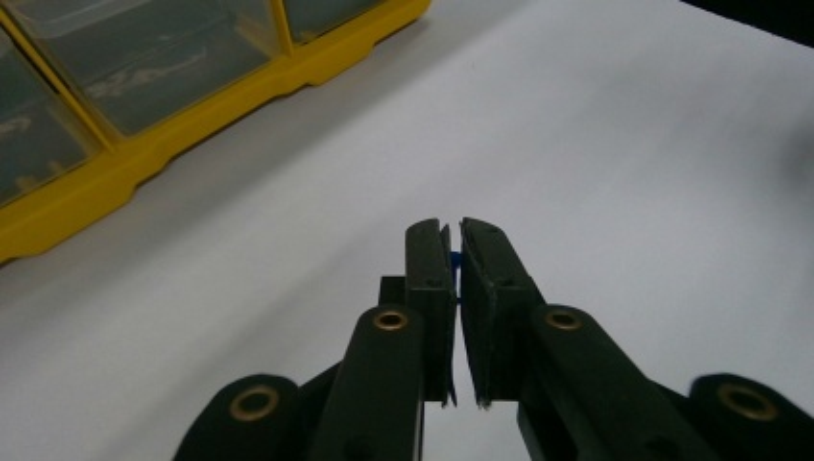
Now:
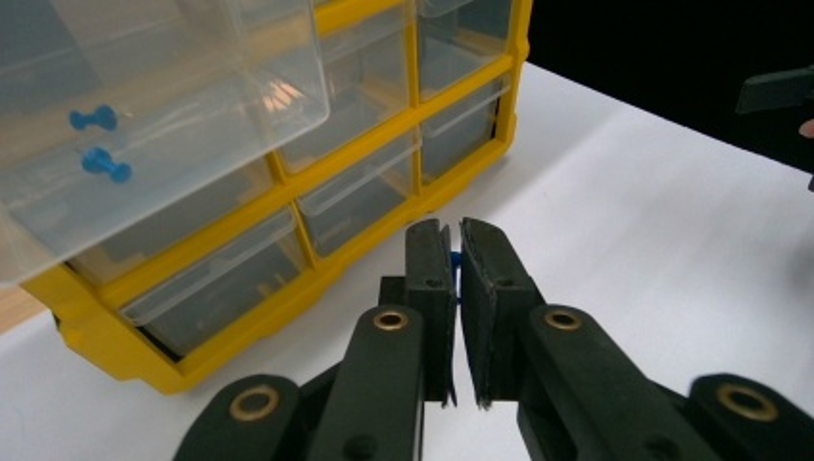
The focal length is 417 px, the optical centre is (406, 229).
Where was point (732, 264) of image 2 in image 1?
[713, 152]
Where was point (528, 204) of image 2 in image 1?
[451, 78]
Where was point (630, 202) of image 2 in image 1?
[586, 77]
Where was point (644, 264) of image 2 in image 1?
[599, 152]
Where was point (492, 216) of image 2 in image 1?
[402, 92]
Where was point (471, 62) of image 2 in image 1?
out of view
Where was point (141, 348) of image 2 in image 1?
out of view
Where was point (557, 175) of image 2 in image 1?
[493, 44]
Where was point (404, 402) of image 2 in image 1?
on the gripper
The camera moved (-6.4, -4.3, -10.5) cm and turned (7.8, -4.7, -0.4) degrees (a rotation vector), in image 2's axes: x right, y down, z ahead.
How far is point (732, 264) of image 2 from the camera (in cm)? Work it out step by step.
Same point in image 1: (713, 152)
Lens distortion: small
Without the rotation = (713, 152) rotated by (-7.8, 4.7, 0.4) degrees = (764, 209)
Shift in y = 209 - 264 = -55 px
Pixels from centre = 209 - 229 = -20 px
Depth = (focal length × move down - pixels from centre × move ahead) / shift = (417 × (-4.3) - (-20) × (-10.5)) / (-55) = (-1793.1 - 210) / (-55) = -2003.1 / (-55) = 36.4 cm
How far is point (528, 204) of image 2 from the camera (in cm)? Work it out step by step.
Same point in image 1: (451, 78)
Lens distortion: small
Without the rotation = (451, 78) rotated by (-7.8, 4.7, 0.4) degrees = (484, 139)
Shift in y = 139 - 204 = -65 px
Pixels from centre = 139 - 229 = -90 px
Depth = (focal length × move down - pixels from centre × move ahead) / shift = (417 × (-4.3) - (-90) × (-10.5)) / (-65) = (-1793.1 - 945) / (-65) = -2738.1 / (-65) = 42.1 cm
